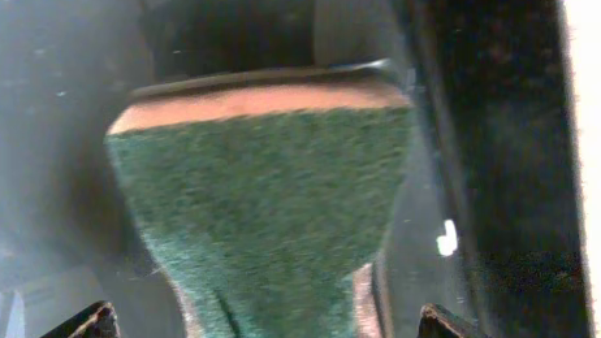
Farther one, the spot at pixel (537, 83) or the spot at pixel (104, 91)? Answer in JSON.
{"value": "spot at pixel (104, 91)"}
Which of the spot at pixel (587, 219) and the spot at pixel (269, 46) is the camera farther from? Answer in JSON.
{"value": "spot at pixel (587, 219)"}
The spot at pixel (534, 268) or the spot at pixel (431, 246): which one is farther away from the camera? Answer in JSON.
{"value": "spot at pixel (431, 246)"}
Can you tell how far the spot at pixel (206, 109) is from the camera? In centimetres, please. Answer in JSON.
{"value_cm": 7.1}
